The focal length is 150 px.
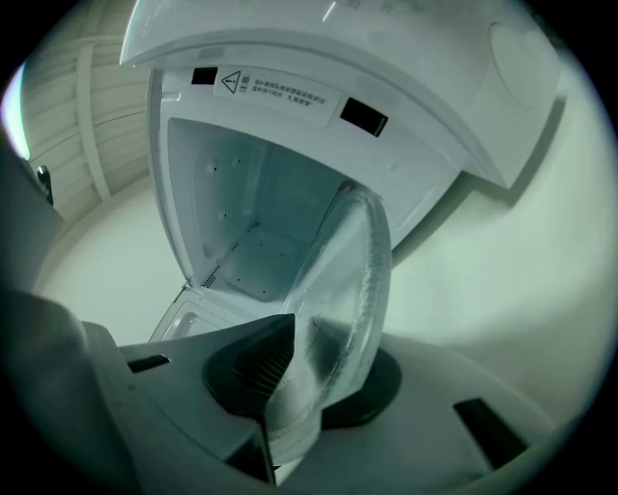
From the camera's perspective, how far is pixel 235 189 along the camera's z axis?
0.27 m

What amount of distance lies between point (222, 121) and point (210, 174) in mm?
133

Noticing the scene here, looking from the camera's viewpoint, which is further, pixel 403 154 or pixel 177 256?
pixel 177 256

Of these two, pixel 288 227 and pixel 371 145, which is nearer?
pixel 371 145

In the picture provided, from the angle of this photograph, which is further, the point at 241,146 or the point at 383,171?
the point at 241,146

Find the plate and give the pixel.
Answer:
(348, 281)

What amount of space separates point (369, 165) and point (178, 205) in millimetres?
184

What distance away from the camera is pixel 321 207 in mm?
358

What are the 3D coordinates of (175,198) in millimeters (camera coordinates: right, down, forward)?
(-138, -50, 117)

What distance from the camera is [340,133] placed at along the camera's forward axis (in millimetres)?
62

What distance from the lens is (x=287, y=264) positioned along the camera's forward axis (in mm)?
393

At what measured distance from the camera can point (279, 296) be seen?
0.32m

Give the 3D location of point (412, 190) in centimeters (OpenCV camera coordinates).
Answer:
(6.2, -3.3, 7.3)

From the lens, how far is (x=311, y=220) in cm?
39.2

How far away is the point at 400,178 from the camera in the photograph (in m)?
0.07

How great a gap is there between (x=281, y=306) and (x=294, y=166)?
12.20 inches

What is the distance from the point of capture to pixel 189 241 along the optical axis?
17.2 cm

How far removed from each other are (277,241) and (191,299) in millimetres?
269
